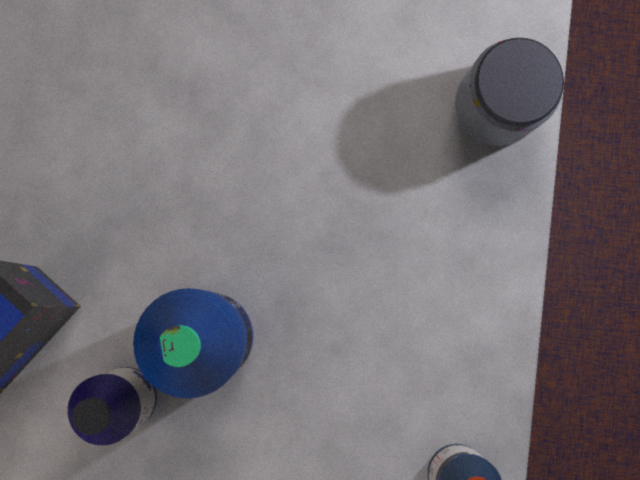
1. how far away is pixel (205, 303) from the bottle near (111, 405)
Give it in inches.
6
2. What distance separates pixel (458, 329) from the camera (inches)?
45
3. does the jar near (509, 91) sit further than 30 inches away from the lens
True or false?
true
4. In this image, is the bottle near (111, 405) over 20 inches away from the camera? True or false?
true
5. Estimate how far from the lens pixel (312, 455) is. Give it in inches.
45
6. How far away from the viewer does pixel (554, 125) sit (inches)?
46
